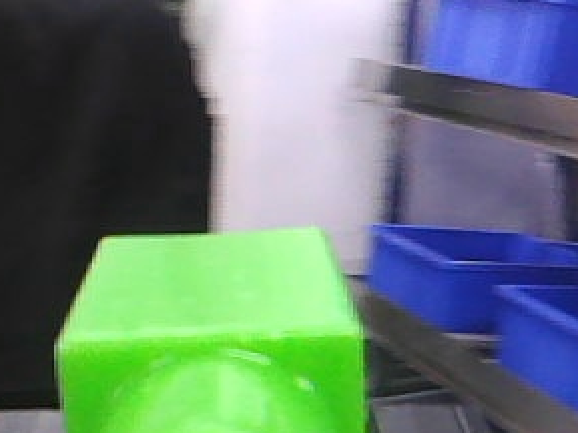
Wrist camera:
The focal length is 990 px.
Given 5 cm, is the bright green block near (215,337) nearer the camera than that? no
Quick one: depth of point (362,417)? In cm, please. I'd estimate 10 cm.
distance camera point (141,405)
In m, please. Roughly 0.09 m from the viewpoint.
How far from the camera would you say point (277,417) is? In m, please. Approximately 0.09 m.
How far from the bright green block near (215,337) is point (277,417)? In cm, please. Estimated: 1 cm.
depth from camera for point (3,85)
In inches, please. 43 in, roughly.
